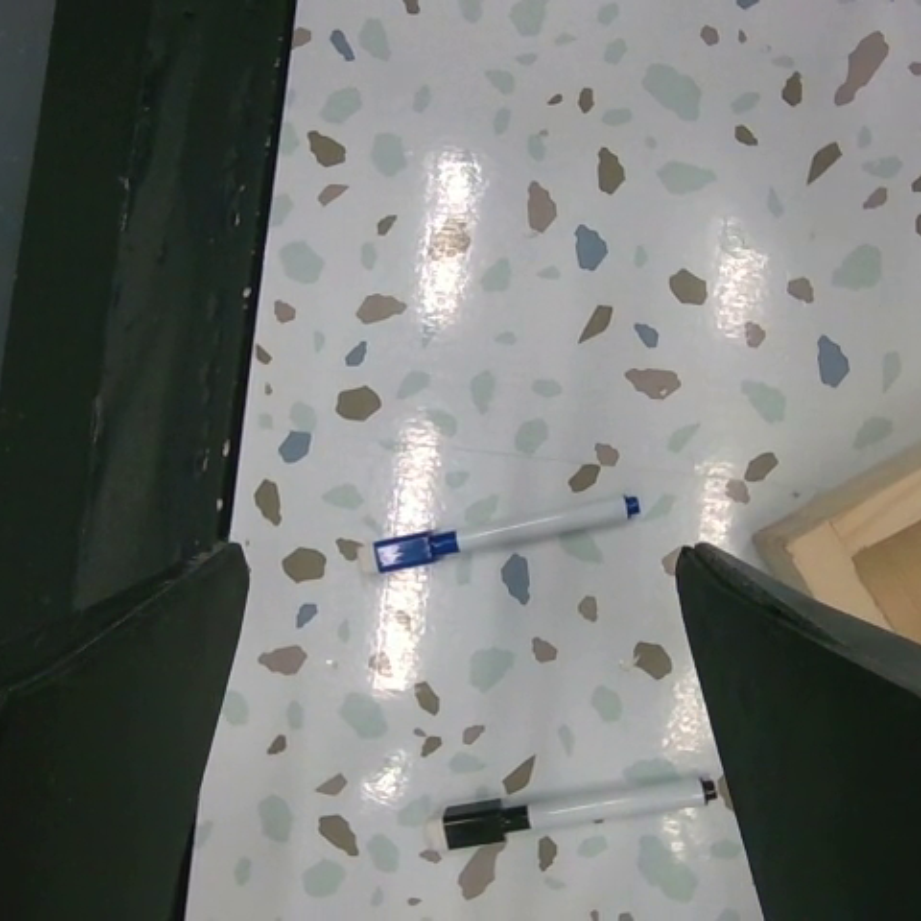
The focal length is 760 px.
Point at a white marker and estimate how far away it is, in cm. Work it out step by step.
Location: (476, 824)
Opposite edges: (426, 832), (714, 784)
Size in the image = √((714 − 426)² + (832 − 784)²) = 292 px
Actual size ≈ 11.5 cm
Distance = focal length × actual size / size in the image = 760 × 11.5 / 292 = 29.9 cm
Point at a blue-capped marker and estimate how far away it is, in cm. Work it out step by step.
Location: (392, 555)
Opposite edges: (361, 561), (637, 502)
Size in the image = √((637 − 361)² + (561 − 502)²) = 282 px
Actual size ≈ 11.3 cm
Distance = focal length × actual size / size in the image = 760 × 11.3 / 282 = 30.5 cm
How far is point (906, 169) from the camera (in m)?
0.285
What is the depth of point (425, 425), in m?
0.310
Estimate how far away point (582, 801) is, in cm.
29.4
